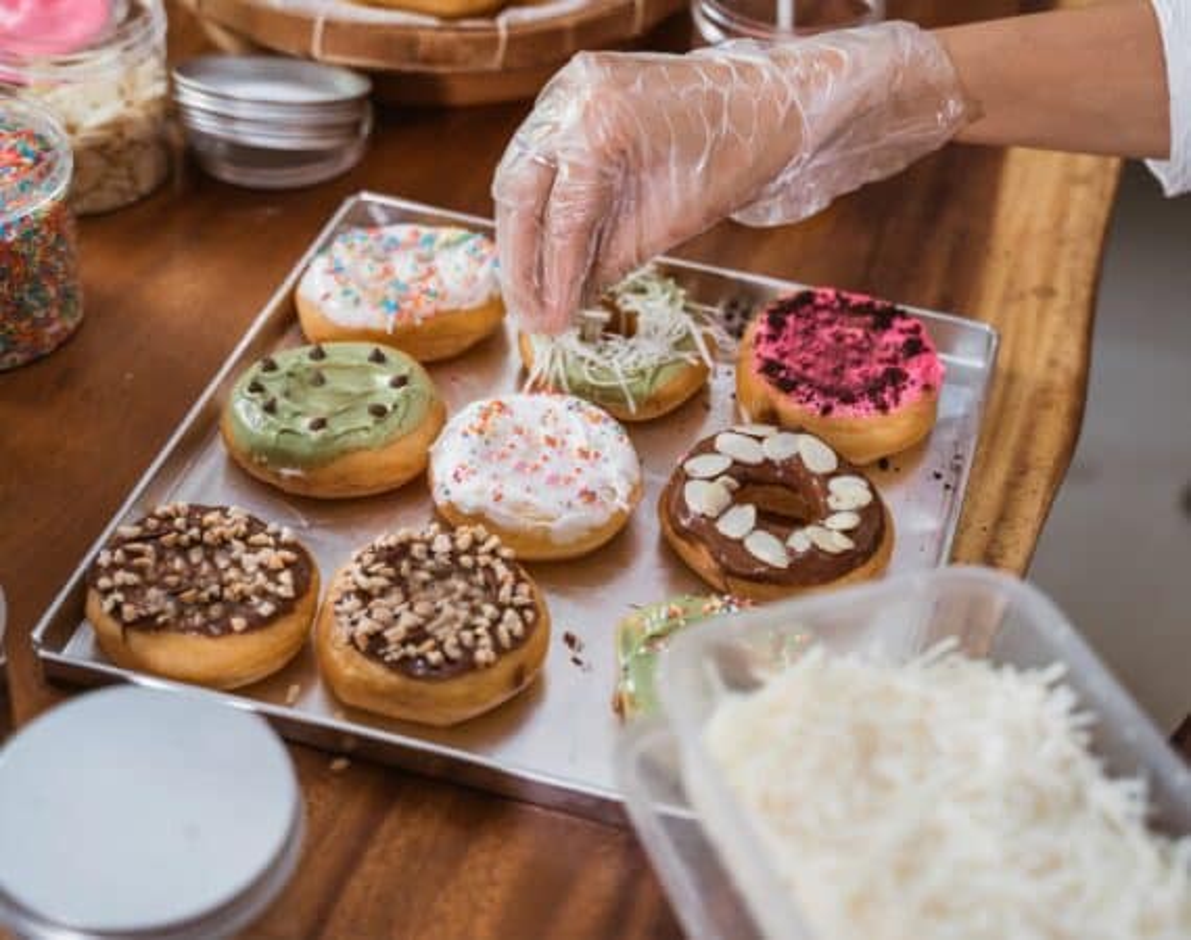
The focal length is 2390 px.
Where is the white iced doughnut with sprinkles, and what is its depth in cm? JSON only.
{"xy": [538, 473], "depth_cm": 93.3}
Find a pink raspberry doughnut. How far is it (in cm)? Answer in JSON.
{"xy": [841, 372], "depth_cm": 98.6}
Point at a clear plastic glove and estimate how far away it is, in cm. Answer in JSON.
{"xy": [707, 149], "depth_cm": 93.3}
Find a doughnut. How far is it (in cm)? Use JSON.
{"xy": [201, 596], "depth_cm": 85.0}
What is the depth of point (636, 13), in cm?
113.5
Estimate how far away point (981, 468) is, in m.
0.968
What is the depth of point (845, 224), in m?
1.113
